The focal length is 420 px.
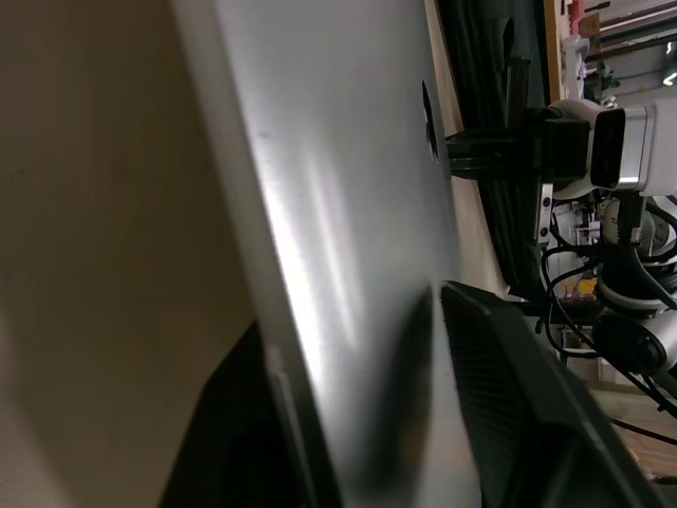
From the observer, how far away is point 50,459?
71 millimetres

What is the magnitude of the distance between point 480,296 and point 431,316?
0.059 feet

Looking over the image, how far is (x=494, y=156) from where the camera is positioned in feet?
0.873

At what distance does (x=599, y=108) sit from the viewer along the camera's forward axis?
248mm

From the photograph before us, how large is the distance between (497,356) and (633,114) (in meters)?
0.230

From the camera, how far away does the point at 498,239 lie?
1.338ft

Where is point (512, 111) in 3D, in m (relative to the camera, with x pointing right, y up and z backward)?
(0.113, 0.092, -0.270)

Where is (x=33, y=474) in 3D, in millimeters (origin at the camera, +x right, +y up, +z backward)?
(-52, -38, -70)

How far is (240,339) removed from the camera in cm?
6.7

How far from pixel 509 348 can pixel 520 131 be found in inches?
9.11

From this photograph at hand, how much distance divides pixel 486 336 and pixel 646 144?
228 mm

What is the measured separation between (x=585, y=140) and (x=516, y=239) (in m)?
0.161

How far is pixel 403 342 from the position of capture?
0.271 ft

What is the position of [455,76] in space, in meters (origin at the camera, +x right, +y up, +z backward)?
(0.089, 0.134, -0.317)

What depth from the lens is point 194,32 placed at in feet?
0.202

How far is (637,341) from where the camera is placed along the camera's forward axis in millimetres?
379

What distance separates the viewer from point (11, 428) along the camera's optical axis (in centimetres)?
6.8
